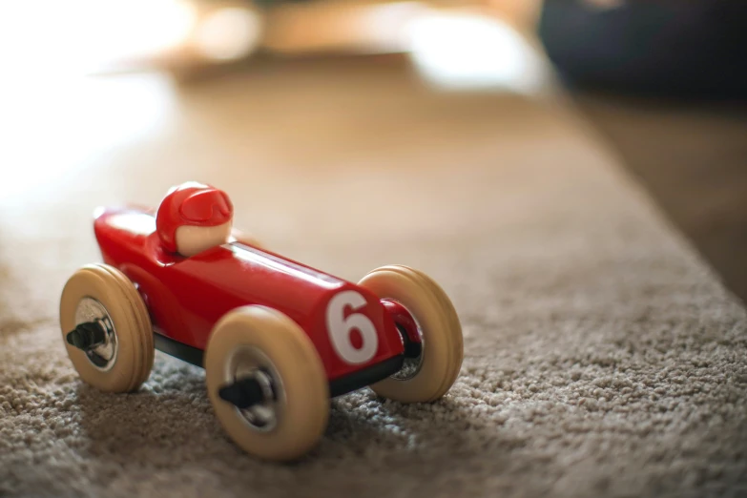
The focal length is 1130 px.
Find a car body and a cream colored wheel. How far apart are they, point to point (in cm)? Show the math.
Car body: at (248, 284), depth: about 37.3 cm
Cream colored wheel: at (266, 383), depth: about 34.6 cm
Difference in the image plane: about 3.1 cm
Depth difference = 37.3 - 34.6 = 2.7 cm
Total distance = sqrt(difference in the image plane^2 + depth difference^2) = sqrt(3.1^2 + 2.7^2) = 4.1 cm
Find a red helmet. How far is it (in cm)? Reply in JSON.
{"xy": [191, 210], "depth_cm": 39.2}
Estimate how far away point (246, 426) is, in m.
0.356
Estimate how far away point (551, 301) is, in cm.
49.3
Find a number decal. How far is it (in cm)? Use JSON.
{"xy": [348, 325], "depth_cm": 36.1}
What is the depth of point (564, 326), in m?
0.463
